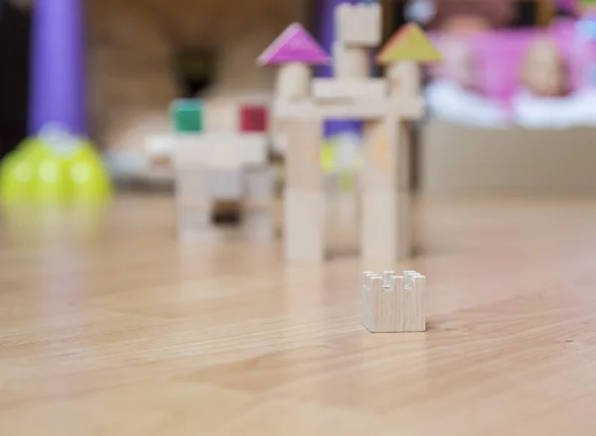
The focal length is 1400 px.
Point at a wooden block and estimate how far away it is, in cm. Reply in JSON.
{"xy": [350, 109], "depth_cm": 111.0}
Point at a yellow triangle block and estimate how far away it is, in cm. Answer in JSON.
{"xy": [409, 47], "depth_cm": 111.1}
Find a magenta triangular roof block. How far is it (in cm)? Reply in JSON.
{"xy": [294, 49], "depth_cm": 110.3}
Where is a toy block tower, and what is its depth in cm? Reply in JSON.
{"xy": [299, 144], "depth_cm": 111.3}
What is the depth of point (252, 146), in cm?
129.6
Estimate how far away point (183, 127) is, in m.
1.331
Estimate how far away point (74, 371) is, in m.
0.757
